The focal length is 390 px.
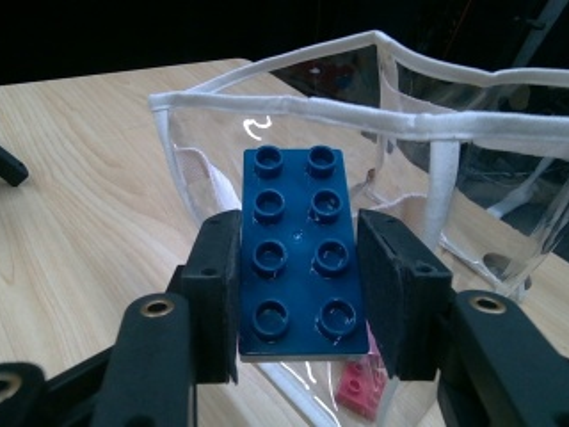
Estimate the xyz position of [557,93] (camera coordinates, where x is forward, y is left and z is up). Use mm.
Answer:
(282, -194, 85)

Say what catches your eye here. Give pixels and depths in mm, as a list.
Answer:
- dark blue eight-stud brick (299,255): 106 mm
- pink brick (360,388): 260 mm

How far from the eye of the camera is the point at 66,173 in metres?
0.376

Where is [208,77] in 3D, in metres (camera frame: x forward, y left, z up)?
(0.615, 0.122, 0.218)

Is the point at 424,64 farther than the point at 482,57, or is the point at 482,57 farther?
the point at 482,57

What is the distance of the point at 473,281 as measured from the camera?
0.382 m

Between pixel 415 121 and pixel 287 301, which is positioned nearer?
pixel 287 301

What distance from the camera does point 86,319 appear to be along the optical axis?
26.7cm

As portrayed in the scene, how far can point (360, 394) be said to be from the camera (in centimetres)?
26.0

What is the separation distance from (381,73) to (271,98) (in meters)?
0.134

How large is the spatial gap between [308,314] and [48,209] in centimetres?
32.7

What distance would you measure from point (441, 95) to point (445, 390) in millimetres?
260

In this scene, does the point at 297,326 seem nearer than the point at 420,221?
Yes

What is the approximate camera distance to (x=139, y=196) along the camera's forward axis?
1.225ft

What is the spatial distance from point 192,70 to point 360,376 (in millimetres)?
536

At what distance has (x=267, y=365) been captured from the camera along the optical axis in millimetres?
269

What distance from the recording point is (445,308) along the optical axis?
7.3cm

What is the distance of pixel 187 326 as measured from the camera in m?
0.062
